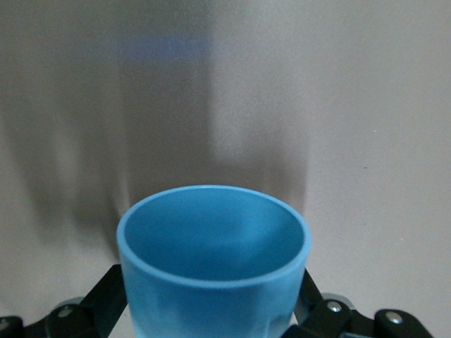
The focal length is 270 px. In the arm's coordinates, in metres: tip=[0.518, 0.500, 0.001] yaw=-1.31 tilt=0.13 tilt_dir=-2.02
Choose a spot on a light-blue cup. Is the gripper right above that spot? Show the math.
Light-blue cup: pixel (211, 267)
Where the gripper would land: (209, 269)
Error right in the image: about 0.001 m
Error up in the image: about 0.004 m
Image right, in the arm's axes = (cos(yaw), sin(yaw)) = (cos(-1.31), sin(-1.31)) = (0.258, -0.966)
Image up, in the arm's axes = (-sin(yaw), cos(yaw)) = (0.966, 0.258)
Move = error right * image right + error up * image up = 0.001 * (0.258, -0.966) + 0.004 * (0.966, 0.258) = (0.004, 0.000) m
New position = tip + move = (0.518, 0.500) + (0.004, 0.000) = (0.522, 0.500) m
Length of the move = sqrt(0.004^2 + 0.000^2) = 0.004 m
Lined up (within 0.02 m)? 0.004 < 0.02, so yes
